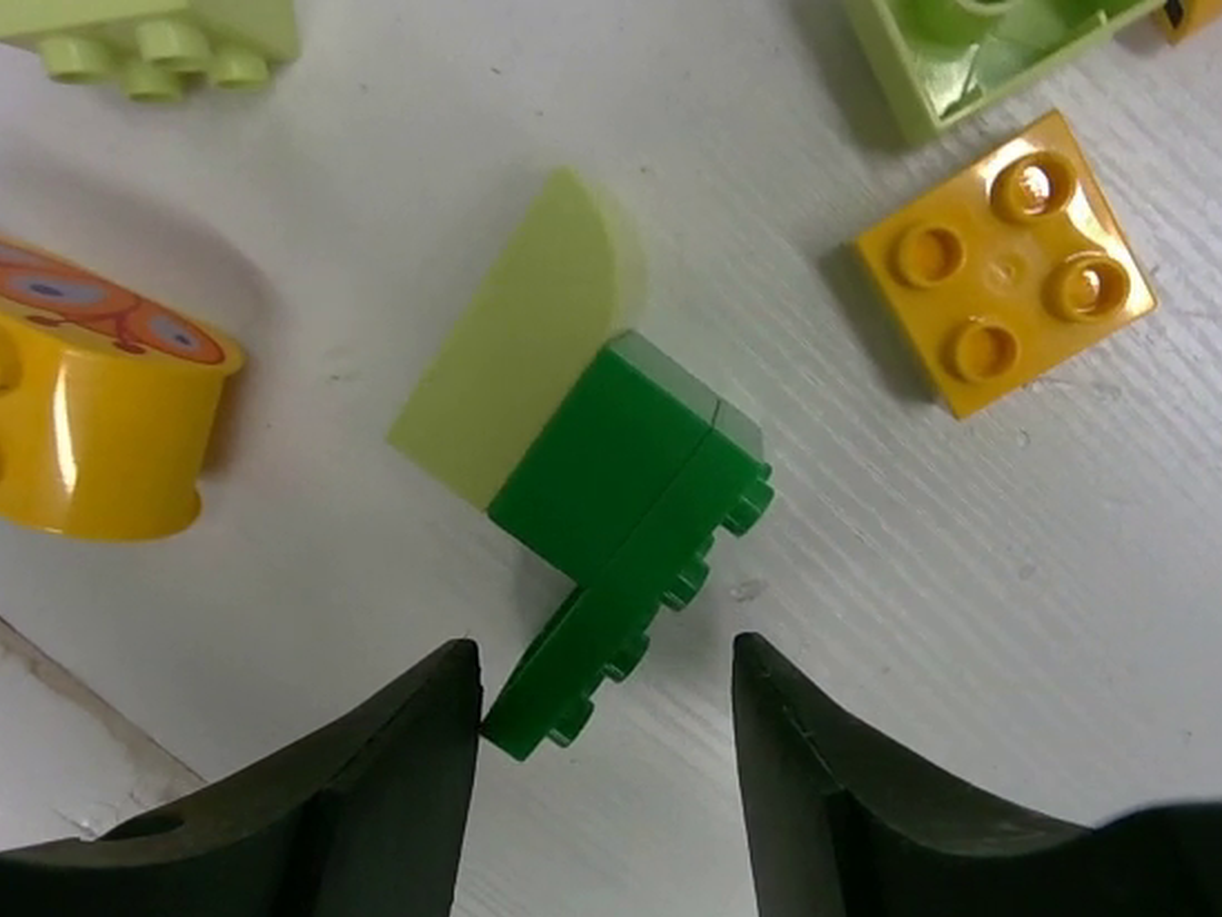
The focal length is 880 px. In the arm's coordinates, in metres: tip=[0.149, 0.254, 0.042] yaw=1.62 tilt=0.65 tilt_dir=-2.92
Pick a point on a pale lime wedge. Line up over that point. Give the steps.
Pale lime wedge: at (517, 339)
Where the gripper would land: (605, 654)
Error right in the picture ≈ -0.011 m
Error up in the picture ≈ 0.052 m
Picture right, in the arm's axes = (cos(yaw), sin(yaw)) = (cos(1.62), sin(1.62)) = (-0.049, 0.999)
Picture up, in the arm's axes = (-sin(yaw), cos(yaw)) = (-0.999, -0.049)
Move = error right × picture right + error up × picture up = -0.011 × (-0.049, 0.999) + 0.052 × (-0.999, -0.049) = (-0.051, -0.014) m
New position = tip + move = (0.149, 0.254) + (-0.051, -0.014) = (0.098, 0.240) m
Distance to move = √((-0.051)² + (-0.014)²) = 0.053 m
Lined up already (within 0.02 m)? 0.053 ≥ 0.02, so no
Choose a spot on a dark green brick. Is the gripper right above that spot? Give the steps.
Dark green brick: at (628, 524)
Where the gripper would land: (605, 654)
Error right in the picture ≈ 0.005 m
Error up in the picture ≈ 0.025 m
Picture right, in the arm's axes = (cos(yaw), sin(yaw)) = (cos(1.62), sin(1.62)) = (-0.049, 0.999)
Picture up, in the arm's axes = (-sin(yaw), cos(yaw)) = (-0.999, -0.049)
Move = error right × picture right + error up × picture up = 0.005 × (-0.049, 0.999) + 0.025 × (-0.999, -0.049) = (-0.025, 0.004) m
New position = tip + move = (0.149, 0.254) + (-0.025, 0.004) = (0.124, 0.258) m
Distance to move = √((-0.025)² + 0.004²) = 0.025 m
Lined up (within 0.02 m)? 0.025 ≥ 0.02, so no
